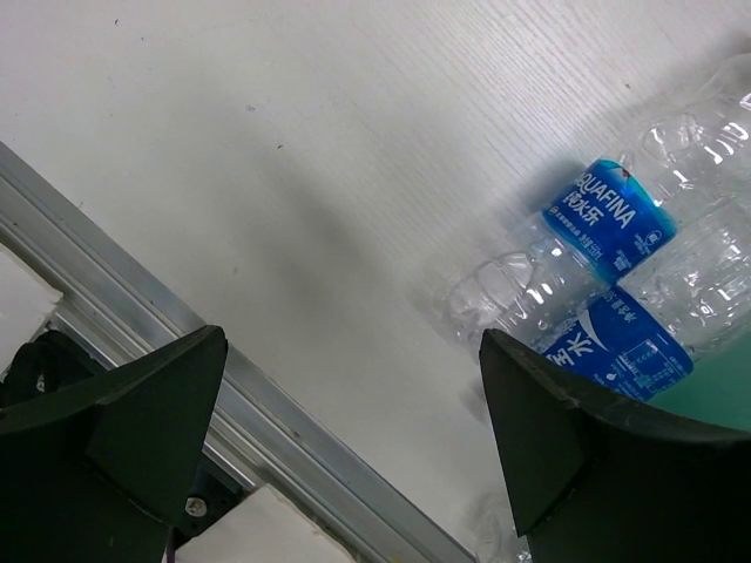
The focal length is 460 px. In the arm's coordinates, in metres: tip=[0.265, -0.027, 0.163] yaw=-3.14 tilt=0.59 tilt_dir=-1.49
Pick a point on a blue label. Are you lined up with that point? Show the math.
Blue label: pixel (606, 216)
Going straight down, the gripper lands at: (373, 242)
Offset right in the image ~ 0.117 m
Offset up in the image ~ 0.027 m
Image right, in the arm's axes = (cos(yaw), sin(yaw)) = (cos(-3.14), sin(-3.14)) = (-1.000, -0.002)
Image up, in the arm's axes = (-sin(yaw), cos(yaw)) = (0.002, -1.000)
Move = offset right * image right + offset up * image up = 0.117 * (-1.000, -0.002) + 0.027 * (0.002, -1.000) = (-0.117, -0.027) m
Goal = tip + move = (0.265, -0.027) + (-0.117, -0.027) = (0.148, -0.054) m
Length of the move = sqrt((-0.117)**2 + (-0.027)**2) = 0.120 m
Lined up (within 0.02 m)? 0.120 >= 0.02, so no
